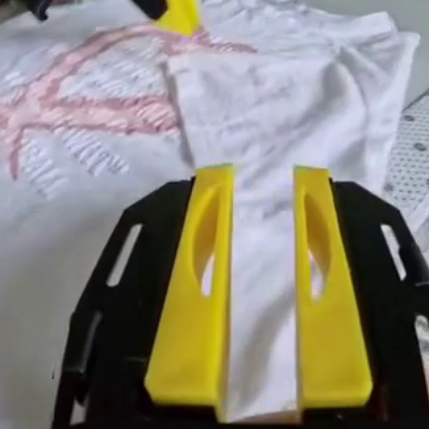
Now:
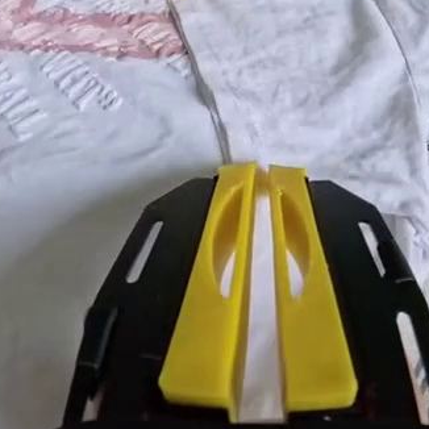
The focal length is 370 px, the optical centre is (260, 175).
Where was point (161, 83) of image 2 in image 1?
[160, 152]
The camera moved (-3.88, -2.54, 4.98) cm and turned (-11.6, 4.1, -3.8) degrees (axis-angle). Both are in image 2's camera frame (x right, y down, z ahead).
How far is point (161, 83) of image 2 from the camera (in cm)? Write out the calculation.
In image 1: (160, 152)
Lens distortion: small
Without the rotation = (160, 152) rotated by (11.6, -4.1, 3.8) degrees = (131, 65)
Shift in x = 131 - 161 = -30 px
Pixels from centre = 131 - 260 = -129 px
Depth = (focal length * move right - pixels from centre * move ahead) / shift = (370 * (-3.88) - (-129) * 4.98) / (-30) = (-1435.6 - (-642.42)) / (-30) = -793.18 / (-30) = 26.4 cm
